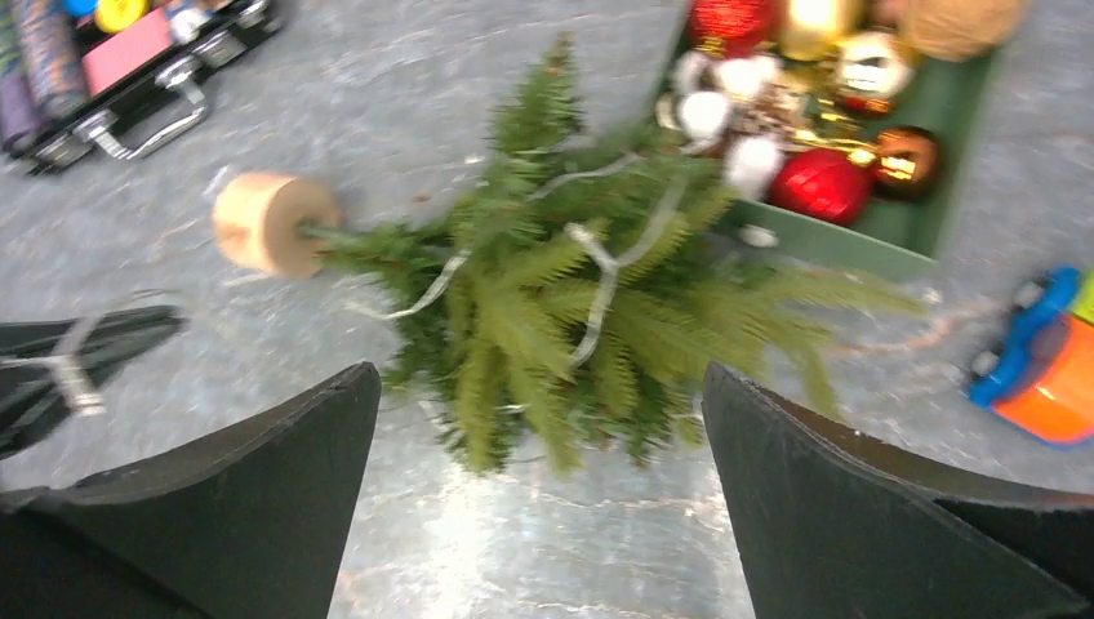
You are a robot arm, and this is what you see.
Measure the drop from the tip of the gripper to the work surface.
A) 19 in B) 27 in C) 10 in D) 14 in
C) 10 in
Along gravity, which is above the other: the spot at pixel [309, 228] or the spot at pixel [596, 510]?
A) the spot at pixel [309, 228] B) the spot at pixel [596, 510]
A) the spot at pixel [309, 228]
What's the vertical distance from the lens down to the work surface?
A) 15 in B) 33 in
A) 15 in
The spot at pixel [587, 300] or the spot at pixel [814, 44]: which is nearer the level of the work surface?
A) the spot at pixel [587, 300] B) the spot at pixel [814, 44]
B) the spot at pixel [814, 44]
